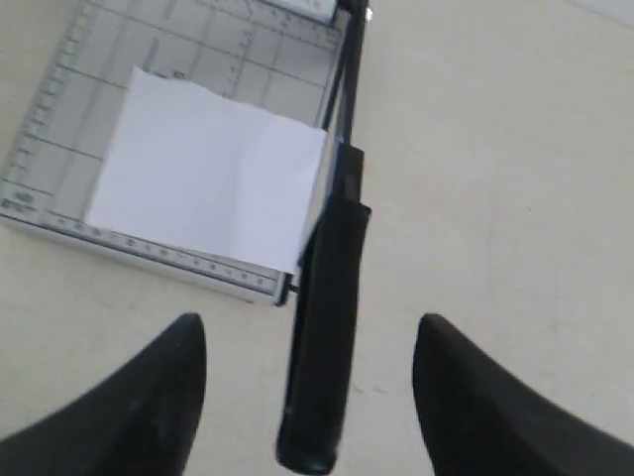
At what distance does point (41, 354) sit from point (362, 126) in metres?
0.275

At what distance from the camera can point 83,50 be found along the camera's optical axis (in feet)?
1.058

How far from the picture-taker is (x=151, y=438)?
8.1 cm

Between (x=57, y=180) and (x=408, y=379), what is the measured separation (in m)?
0.264

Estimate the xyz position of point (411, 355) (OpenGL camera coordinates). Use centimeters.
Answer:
(7.1, -10.3, -35.0)

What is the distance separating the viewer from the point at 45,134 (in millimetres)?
305

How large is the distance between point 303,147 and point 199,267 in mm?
106

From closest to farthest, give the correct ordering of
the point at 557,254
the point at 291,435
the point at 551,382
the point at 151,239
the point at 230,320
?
the point at 291,435 < the point at 151,239 < the point at 230,320 < the point at 551,382 < the point at 557,254

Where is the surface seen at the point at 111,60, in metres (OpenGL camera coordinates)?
(-0.132, 0.098, -0.325)

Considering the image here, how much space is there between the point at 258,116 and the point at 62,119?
122mm

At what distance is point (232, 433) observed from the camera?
0.315 m

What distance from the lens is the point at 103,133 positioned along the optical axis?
0.312 metres

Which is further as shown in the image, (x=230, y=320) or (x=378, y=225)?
(x=378, y=225)

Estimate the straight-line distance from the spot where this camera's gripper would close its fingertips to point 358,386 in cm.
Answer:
23.5

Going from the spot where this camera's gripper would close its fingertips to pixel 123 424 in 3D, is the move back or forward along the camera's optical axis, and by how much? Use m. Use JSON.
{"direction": "back", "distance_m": 0.049}

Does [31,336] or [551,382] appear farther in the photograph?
[551,382]

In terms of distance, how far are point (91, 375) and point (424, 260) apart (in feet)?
0.791

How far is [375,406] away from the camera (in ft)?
1.101

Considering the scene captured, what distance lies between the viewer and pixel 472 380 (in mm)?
87

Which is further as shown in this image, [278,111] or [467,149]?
[467,149]

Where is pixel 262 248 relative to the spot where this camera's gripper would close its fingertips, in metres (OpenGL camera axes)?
(-0.032, 0.010, -0.190)

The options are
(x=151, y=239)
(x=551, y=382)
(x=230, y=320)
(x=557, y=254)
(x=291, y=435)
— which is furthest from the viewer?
(x=557, y=254)

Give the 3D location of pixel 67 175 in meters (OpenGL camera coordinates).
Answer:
(-0.149, 0.022, -0.302)

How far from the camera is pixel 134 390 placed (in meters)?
0.082

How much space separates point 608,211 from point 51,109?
43.0cm

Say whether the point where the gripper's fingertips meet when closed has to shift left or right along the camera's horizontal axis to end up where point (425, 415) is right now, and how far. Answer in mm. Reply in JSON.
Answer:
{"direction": "right", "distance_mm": 25}

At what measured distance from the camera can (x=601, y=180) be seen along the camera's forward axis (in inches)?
16.63
